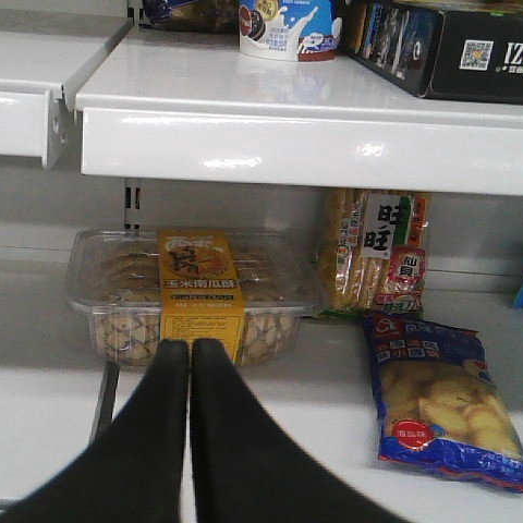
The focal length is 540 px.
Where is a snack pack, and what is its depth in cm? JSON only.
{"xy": [372, 256], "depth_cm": 58.7}
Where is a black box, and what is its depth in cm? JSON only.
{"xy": [459, 49], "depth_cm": 24.7}
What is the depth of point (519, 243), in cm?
67.4
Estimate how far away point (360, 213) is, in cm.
58.1
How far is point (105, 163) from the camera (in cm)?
23.0
